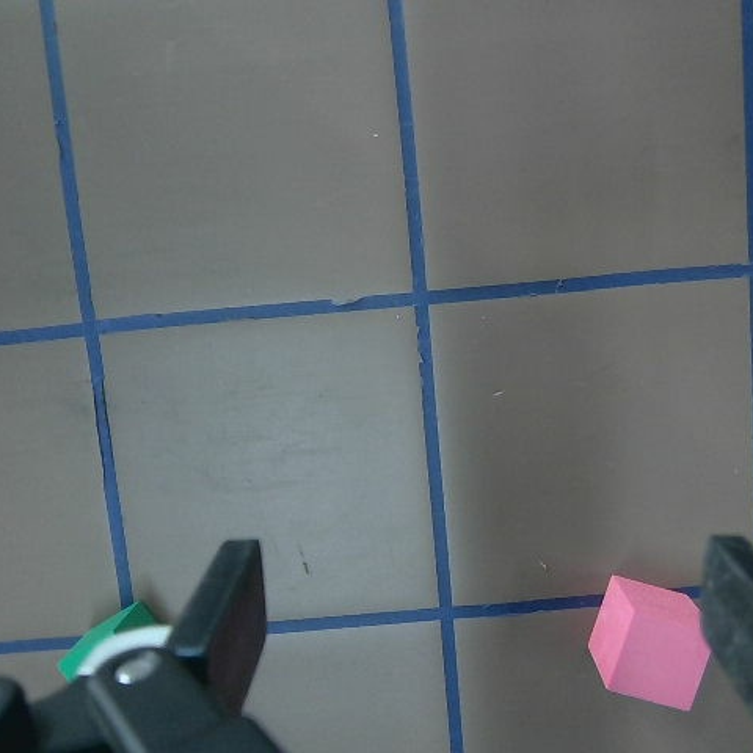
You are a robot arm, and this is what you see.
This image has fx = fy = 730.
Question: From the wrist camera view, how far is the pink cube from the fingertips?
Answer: about 37.9 cm

